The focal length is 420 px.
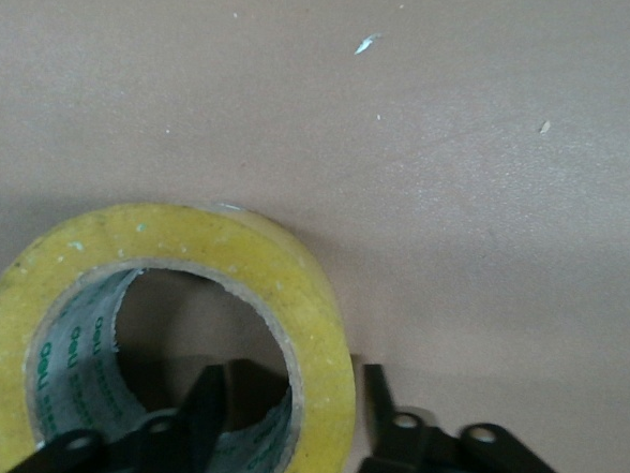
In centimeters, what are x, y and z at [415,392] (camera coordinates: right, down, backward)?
(3.8, 6.0, -15.8)

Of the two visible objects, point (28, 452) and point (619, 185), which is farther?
point (619, 185)

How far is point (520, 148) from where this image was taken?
15.0 centimetres

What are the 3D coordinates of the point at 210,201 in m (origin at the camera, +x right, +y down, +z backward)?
(-0.039, -0.013, -0.154)

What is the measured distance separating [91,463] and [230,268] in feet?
0.193

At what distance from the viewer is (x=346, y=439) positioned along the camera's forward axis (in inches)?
4.67

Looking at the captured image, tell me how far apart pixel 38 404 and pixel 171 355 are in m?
0.048

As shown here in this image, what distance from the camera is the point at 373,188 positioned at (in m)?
0.152

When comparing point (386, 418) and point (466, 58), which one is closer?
point (386, 418)

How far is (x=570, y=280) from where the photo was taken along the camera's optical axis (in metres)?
0.154

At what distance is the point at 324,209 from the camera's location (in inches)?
6.03

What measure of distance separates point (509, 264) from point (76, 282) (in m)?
0.144

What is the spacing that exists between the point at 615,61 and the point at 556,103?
2.6 cm

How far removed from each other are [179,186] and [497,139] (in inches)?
4.65

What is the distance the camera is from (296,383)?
0.380 feet

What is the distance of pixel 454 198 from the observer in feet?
0.499

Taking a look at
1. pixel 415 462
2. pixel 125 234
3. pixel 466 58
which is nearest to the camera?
pixel 415 462

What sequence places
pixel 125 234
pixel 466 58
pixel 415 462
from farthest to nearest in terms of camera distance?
pixel 466 58 > pixel 125 234 > pixel 415 462

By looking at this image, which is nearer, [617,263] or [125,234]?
[125,234]

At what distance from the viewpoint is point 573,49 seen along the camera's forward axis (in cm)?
14.7

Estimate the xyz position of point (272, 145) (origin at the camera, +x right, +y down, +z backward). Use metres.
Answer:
(-0.015, -0.033, -0.151)

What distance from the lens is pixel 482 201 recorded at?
15.2 cm
